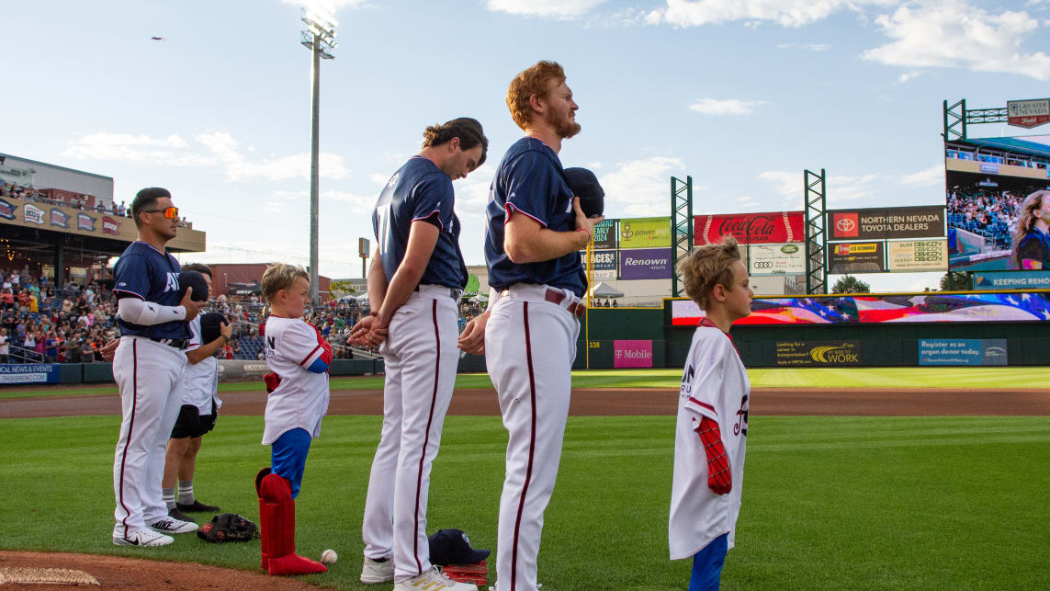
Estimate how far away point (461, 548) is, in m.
3.57
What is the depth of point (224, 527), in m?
4.36
